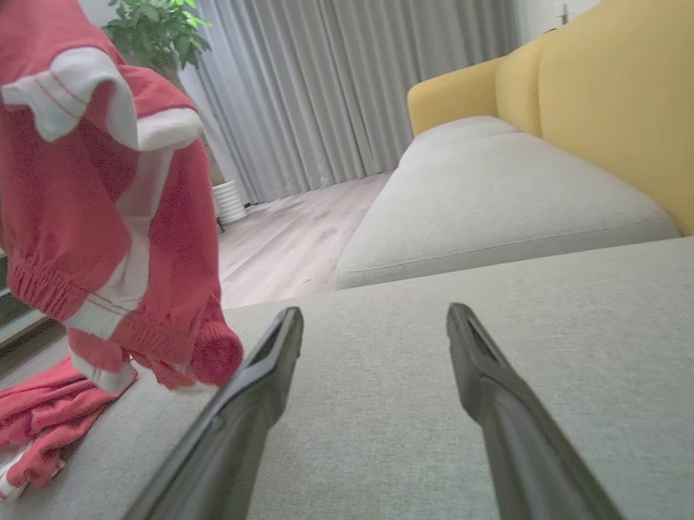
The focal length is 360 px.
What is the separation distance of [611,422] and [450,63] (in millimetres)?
3627

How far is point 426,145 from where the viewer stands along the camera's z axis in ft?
5.660

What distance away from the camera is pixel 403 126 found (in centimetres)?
351.2

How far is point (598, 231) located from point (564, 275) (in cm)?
24.6

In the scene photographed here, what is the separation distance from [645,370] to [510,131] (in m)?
1.508

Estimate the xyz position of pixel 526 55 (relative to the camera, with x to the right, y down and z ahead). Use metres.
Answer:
(0.729, -0.832, 1.456)

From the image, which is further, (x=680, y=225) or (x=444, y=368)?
(x=680, y=225)

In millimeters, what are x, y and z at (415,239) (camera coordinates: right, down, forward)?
(120, -35, 624)

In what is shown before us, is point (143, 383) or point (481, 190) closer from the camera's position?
point (143, 383)

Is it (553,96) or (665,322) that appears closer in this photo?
(665,322)

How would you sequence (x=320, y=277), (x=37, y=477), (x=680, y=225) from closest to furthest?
(x=37, y=477) → (x=680, y=225) → (x=320, y=277)

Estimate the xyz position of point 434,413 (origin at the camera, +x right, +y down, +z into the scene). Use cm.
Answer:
(5.6, 9.8, 21.8)

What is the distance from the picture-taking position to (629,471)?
0.151 m

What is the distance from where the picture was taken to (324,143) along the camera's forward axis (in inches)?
147.64

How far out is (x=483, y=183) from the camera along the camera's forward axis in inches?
29.30

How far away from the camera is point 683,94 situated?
480mm

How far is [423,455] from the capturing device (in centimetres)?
19.4

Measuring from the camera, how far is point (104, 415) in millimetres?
347

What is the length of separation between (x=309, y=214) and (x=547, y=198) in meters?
2.344

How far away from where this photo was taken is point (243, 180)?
4.092 metres

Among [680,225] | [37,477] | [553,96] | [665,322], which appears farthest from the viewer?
[553,96]

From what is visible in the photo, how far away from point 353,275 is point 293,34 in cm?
350.2

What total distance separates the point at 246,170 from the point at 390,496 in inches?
163.98
